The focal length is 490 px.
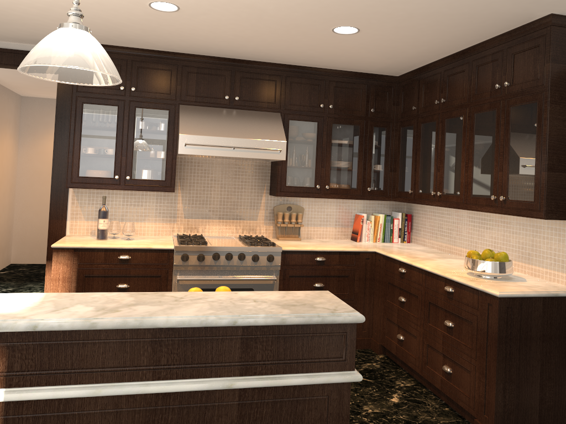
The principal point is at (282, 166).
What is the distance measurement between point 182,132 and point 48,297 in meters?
2.66

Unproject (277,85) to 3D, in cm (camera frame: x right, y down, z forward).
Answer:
(-5, -76, 460)

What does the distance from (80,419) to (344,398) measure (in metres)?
0.78

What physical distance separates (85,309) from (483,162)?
297 centimetres

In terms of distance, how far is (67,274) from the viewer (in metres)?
3.84

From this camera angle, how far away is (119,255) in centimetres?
394

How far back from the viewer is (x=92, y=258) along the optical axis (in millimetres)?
3894

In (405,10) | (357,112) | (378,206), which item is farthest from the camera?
(378,206)

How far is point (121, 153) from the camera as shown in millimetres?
4253

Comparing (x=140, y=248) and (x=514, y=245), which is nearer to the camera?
(x=514, y=245)

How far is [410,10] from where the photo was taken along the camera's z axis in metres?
3.03

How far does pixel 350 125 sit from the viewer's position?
188 inches

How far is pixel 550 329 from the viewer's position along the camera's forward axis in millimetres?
2938

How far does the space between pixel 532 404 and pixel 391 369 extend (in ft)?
4.12

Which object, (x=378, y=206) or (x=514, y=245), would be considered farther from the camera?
(x=378, y=206)

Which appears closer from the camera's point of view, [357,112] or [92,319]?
[92,319]

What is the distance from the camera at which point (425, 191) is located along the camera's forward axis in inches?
169

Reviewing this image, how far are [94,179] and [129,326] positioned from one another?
3.09 meters

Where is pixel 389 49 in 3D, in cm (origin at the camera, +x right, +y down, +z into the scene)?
(86, -94, 393)

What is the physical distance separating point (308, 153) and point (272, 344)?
10.7 ft

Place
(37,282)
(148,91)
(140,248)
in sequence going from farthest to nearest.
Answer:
(37,282) > (148,91) > (140,248)

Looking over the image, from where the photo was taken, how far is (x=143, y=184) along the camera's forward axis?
4.29 meters

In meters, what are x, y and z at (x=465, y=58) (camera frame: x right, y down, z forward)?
(1.43, -0.84, 3.82)
